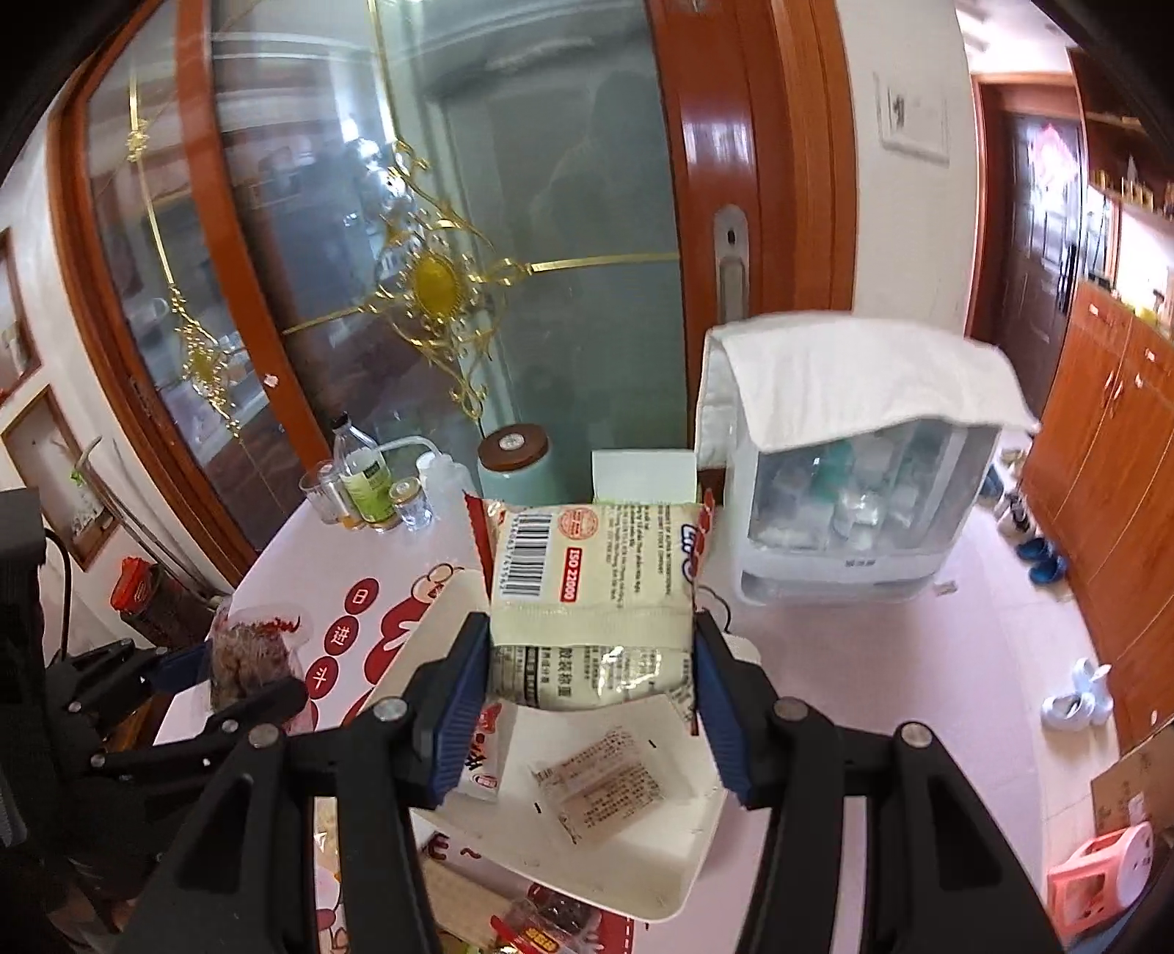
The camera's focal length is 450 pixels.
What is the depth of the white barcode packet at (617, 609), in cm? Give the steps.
True span ~ 4.8 cm
Opposite edges: (491, 605), (692, 612)
Apparent span = sqrt((692 - 491)**2 + (612 - 605)**2) = 201 px
Distance from the camera = focal length * true span / apparent span = 450 * 4.8 / 201 = 10.7 cm
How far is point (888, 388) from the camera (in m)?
0.27
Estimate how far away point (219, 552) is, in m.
1.03
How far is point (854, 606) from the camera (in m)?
0.43
